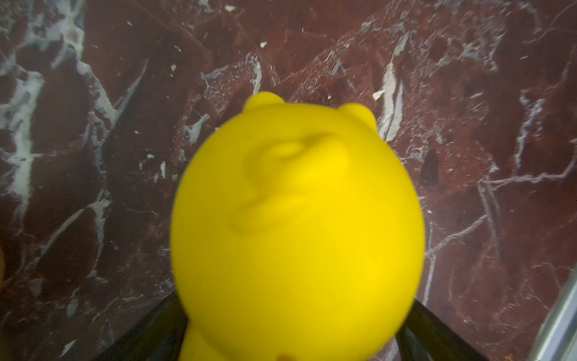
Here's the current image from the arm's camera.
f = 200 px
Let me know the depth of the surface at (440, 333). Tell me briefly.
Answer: The estimated depth of the surface at (440, 333) from the camera is 6.6 centimeters.
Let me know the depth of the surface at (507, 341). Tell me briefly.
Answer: The estimated depth of the surface at (507, 341) from the camera is 15.4 centimeters.
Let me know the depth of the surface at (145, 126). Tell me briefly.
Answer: The estimated depth of the surface at (145, 126) from the camera is 16.2 centimeters.
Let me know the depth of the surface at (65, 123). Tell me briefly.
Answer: The estimated depth of the surface at (65, 123) from the camera is 16.2 centimeters.
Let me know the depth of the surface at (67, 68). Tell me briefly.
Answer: The estimated depth of the surface at (67, 68) from the camera is 16.5 centimeters.
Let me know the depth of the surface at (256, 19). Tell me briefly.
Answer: The estimated depth of the surface at (256, 19) from the camera is 16.8 centimeters.
